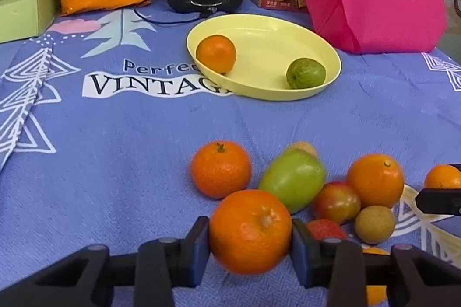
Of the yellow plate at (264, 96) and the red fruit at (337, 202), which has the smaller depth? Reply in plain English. Of the yellow plate at (264, 96) and the red fruit at (337, 202), the shallower in depth is the red fruit.
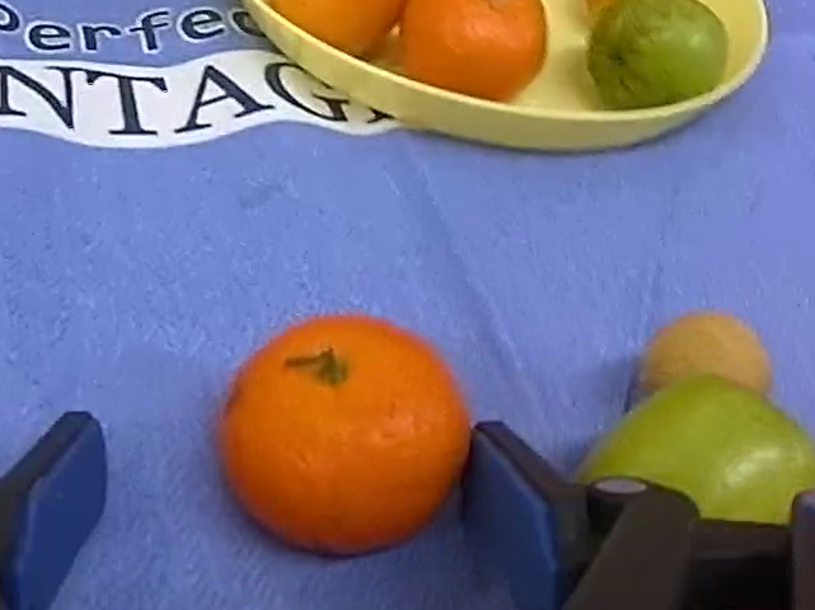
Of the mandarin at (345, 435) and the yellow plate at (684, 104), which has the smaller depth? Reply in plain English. Of the mandarin at (345, 435) and the yellow plate at (684, 104), the shallower in depth is the mandarin.
